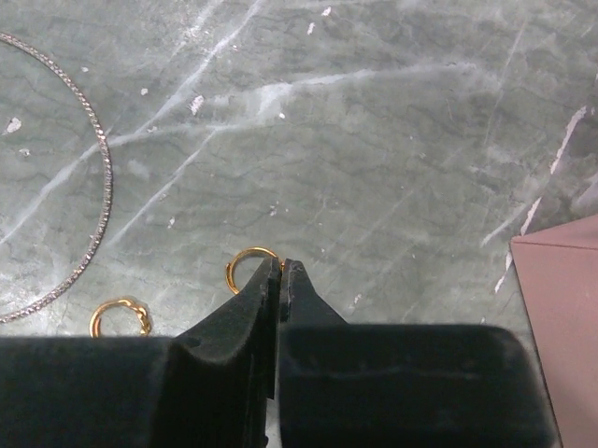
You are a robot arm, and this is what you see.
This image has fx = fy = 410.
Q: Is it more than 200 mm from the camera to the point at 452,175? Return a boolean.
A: false
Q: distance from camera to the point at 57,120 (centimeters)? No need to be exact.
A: The point at 57,120 sits 15 cm from the camera.
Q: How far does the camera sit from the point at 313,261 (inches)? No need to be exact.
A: The depth of the point at 313,261 is 6 in.
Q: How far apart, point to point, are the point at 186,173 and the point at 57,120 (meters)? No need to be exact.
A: Straight-line distance, the point at 186,173 to the point at 57,120: 0.05 m.
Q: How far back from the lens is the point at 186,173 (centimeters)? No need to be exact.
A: Measured from the camera, the point at 186,173 is 15 cm away.
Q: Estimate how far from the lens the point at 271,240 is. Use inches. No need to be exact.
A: The z-distance from the camera to the point at 271,240 is 6 in.
